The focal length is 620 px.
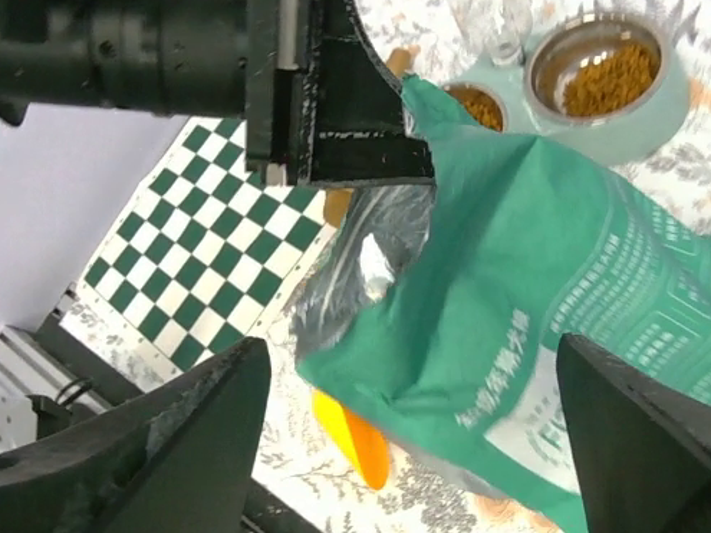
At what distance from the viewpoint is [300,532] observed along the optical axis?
581mm

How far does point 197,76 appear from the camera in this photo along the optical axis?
0.245m

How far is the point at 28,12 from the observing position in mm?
225

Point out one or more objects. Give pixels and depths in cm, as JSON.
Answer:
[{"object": "pet food", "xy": [602, 66], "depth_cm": 59.8}]

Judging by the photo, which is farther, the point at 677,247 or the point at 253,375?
the point at 677,247

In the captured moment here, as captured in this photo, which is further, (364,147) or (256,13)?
(364,147)

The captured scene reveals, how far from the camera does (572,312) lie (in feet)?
0.843

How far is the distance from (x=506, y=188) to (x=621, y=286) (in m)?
0.065

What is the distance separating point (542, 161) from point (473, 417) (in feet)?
0.361

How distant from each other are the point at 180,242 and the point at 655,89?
57.4 cm

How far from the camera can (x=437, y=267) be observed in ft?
0.851

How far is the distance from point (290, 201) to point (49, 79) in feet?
1.658

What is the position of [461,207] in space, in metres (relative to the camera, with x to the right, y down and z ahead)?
(0.047, -0.025, 0.267)

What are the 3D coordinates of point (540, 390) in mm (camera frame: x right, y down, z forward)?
(76, 51, 249)

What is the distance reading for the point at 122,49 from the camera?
238 millimetres

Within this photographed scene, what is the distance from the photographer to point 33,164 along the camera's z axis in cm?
85.1

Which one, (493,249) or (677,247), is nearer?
(493,249)

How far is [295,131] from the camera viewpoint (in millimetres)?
254
